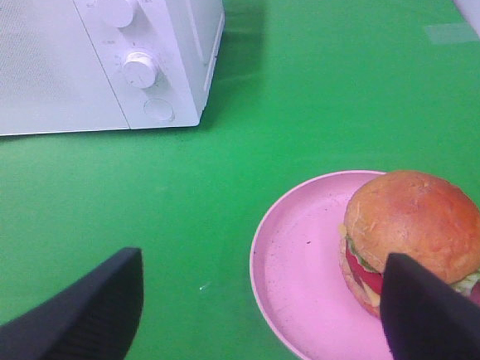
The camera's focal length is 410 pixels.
Which way is the burger seen at (414,228) from the fingertips, left or right, and how far? A rough figure will do. Spell it out.
Answer:
right by ten centimetres
Along the approach axis, how far is the burger seen at (414,228) ahead of the jaws? A rough figure will do. Spell it out.
Answer:
fourteen centimetres
